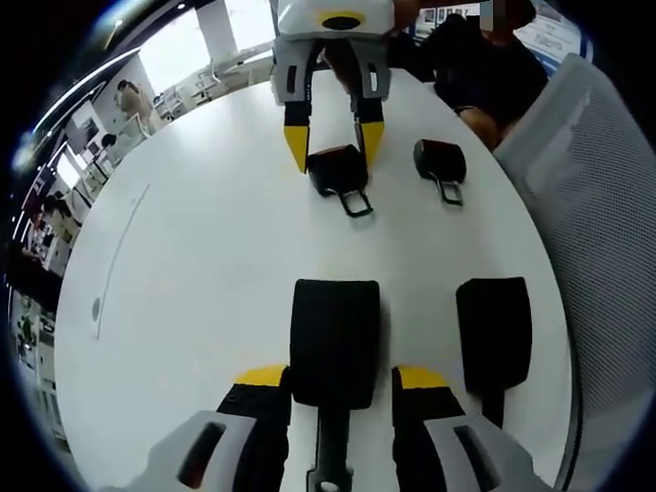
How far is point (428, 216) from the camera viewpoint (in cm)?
17.5

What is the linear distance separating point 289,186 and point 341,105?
0.673ft

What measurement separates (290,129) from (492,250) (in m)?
0.203

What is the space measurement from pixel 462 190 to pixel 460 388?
0.182 meters

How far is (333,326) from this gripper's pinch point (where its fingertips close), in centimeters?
2.9

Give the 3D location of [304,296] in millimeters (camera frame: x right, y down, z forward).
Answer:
(-17, 19, 111)

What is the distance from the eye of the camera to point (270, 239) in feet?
0.589

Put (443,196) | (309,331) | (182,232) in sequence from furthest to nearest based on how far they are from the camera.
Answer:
(182,232)
(443,196)
(309,331)

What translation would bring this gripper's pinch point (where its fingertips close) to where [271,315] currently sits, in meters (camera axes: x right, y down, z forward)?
(-0.052, -0.019, 0.035)

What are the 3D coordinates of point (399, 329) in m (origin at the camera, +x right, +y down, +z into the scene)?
(0.042, 0.046, 0.137)

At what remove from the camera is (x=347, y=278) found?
0.516ft

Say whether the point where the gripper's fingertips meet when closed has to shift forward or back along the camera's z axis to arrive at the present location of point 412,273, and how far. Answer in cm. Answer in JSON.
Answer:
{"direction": "forward", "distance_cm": 3.9}

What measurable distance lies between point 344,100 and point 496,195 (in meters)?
0.283

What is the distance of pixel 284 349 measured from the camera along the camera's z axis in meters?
0.139

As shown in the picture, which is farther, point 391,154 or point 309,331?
point 391,154

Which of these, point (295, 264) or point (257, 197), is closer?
point (295, 264)

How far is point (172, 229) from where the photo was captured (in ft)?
0.670

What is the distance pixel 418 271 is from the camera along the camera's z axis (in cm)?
15.4

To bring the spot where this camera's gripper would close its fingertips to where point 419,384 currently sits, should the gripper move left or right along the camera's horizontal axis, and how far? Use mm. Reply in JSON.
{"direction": "right", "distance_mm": 33}

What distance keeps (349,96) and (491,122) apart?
501 mm

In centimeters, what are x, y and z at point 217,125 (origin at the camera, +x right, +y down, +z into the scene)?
(-23.8, -27.0, 32.3)

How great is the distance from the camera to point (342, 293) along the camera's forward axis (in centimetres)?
11.0

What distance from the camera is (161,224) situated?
21.2cm

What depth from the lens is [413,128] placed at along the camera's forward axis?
0.241 m

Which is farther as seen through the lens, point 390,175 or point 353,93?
point 390,175

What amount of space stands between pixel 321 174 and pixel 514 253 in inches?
7.51

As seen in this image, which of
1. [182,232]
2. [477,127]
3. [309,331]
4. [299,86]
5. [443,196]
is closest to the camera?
[309,331]
